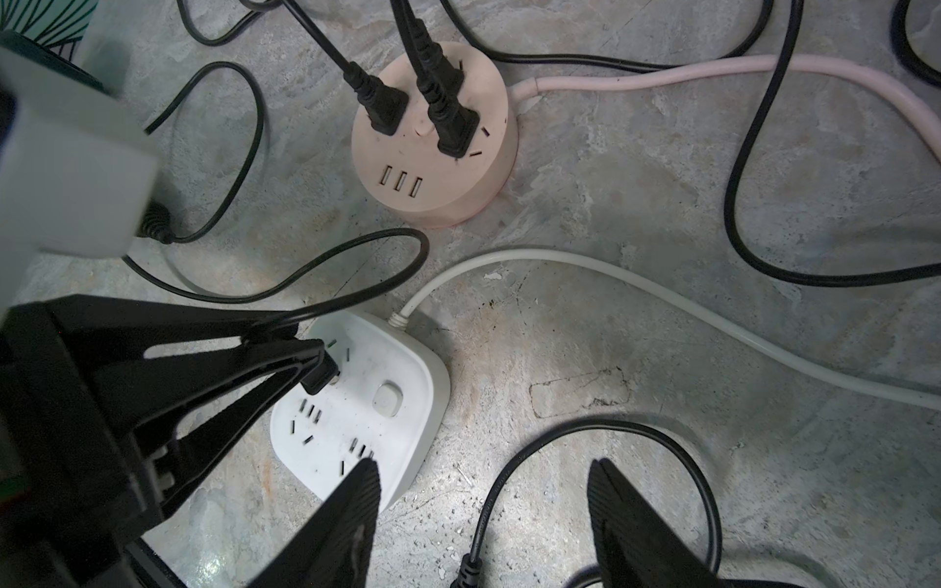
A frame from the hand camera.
1. Which side of the black plug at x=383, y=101 is its far side from the gripper, right or left, as the camera sees it?
left
2. Would pushing the black plug toward the gripper mean moving it rightward in the camera's view?
yes
